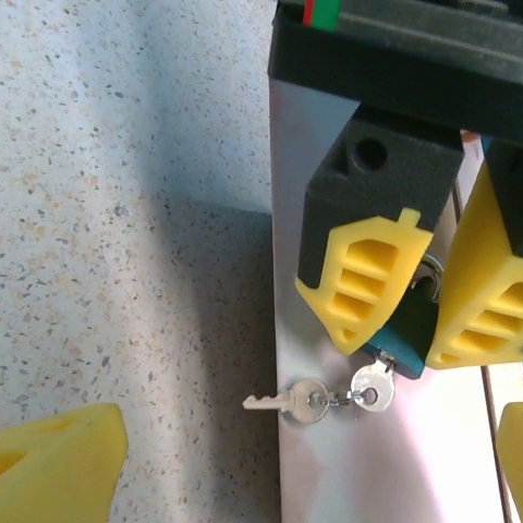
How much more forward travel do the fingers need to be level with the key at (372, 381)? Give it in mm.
32 millimeters.
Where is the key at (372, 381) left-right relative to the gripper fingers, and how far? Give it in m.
0.019 meters right.
